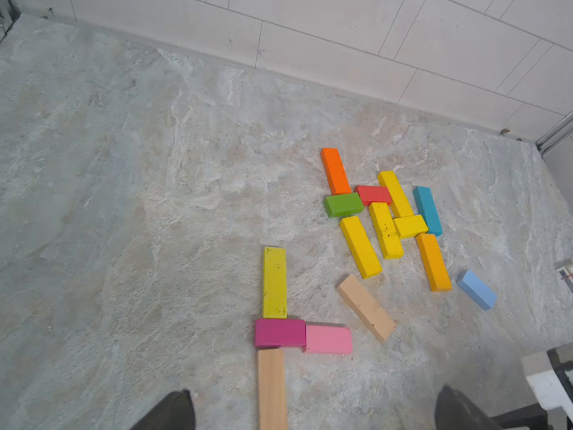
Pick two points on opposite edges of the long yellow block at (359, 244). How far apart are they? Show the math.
Real size ≈ 8.7 cm
Endpoints: (347, 217), (373, 275)
Apparent size = √((373 − 347)² + (275 − 217)²) = 64 px
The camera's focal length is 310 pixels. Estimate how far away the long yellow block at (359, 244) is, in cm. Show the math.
Depth = focal length × real size ÷ apparent size = 310 × 8.7 ÷ 64 = 42.1 cm
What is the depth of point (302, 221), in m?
0.439
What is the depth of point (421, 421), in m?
0.365
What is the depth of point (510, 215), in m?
0.603
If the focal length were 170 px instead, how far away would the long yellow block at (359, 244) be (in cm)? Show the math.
Depth = focal length × real size ÷ apparent size = 170 × 8.7 ÷ 64 = 23.1 cm
